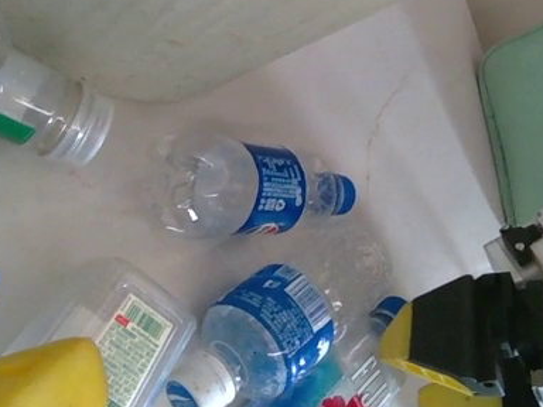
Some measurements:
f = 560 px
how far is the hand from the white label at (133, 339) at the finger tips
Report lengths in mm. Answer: The gap between the jaw tips and the white label at (133, 339) is about 171 millimeters.
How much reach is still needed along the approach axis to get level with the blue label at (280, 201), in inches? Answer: Along where the gripper points, the separation between its tips and the blue label at (280, 201) is 8.4 inches.
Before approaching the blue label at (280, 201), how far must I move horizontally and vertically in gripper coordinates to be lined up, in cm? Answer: The alignment correction needed for the blue label at (280, 201) in the gripper's frame is 3.2 centimeters left and 9.1 centimeters down.
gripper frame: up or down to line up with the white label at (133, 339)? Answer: For pointing at the white label at (133, 339), the required vertical shift in the gripper's frame is down.
